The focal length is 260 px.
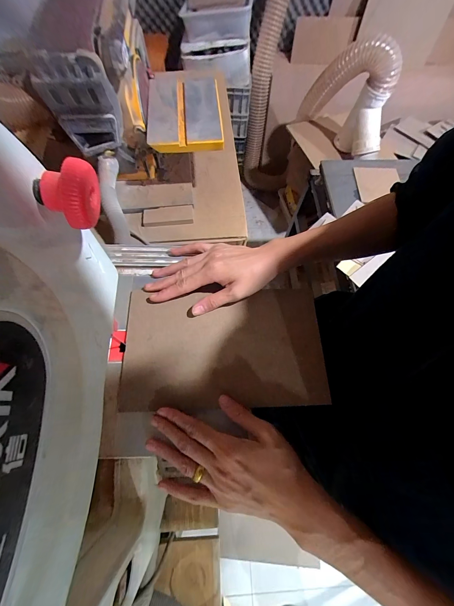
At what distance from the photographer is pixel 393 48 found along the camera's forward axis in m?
0.978

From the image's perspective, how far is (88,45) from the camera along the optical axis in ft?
1.310

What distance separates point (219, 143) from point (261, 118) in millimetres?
1337

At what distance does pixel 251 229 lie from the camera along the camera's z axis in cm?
166.1

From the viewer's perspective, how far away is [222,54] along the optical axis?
122.3 centimetres

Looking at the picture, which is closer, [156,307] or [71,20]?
[156,307]

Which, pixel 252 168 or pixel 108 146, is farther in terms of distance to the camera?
pixel 252 168

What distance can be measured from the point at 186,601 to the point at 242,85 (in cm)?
188.7

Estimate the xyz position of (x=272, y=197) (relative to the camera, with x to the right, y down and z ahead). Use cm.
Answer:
(32.2, -74.7, 181.2)

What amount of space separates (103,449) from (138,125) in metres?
0.587

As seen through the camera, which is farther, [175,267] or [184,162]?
[184,162]

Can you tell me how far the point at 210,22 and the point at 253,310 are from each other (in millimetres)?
1485

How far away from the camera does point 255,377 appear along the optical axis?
1.029 feet

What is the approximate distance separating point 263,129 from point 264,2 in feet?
1.784

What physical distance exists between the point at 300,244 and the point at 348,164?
0.768 meters

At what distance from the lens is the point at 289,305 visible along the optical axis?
350 mm

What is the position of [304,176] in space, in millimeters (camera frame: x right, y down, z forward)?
(453, -739, 1494)

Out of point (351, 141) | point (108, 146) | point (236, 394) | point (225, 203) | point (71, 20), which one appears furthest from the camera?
point (351, 141)

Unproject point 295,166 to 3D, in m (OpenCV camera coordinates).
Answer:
(0.390, -0.771, 1.452)

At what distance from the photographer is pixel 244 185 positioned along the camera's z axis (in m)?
1.780

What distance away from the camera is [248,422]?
27.8cm

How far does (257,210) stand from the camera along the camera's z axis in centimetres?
171.6

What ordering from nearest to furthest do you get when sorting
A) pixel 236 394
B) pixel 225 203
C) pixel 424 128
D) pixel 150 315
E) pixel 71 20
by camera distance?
pixel 236 394 → pixel 150 315 → pixel 71 20 → pixel 225 203 → pixel 424 128
